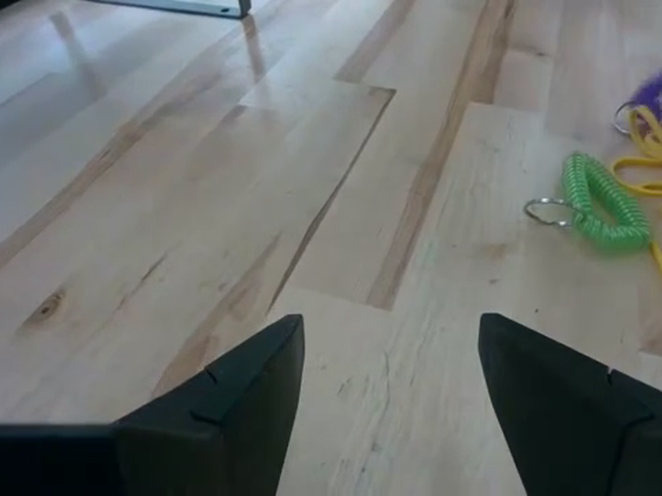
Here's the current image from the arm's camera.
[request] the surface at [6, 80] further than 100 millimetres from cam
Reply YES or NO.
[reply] YES
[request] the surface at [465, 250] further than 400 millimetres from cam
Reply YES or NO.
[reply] NO
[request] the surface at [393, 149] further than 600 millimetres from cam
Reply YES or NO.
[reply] NO
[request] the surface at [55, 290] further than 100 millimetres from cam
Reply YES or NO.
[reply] YES
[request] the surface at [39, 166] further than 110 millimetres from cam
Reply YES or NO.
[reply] YES
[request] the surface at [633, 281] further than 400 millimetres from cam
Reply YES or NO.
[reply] NO
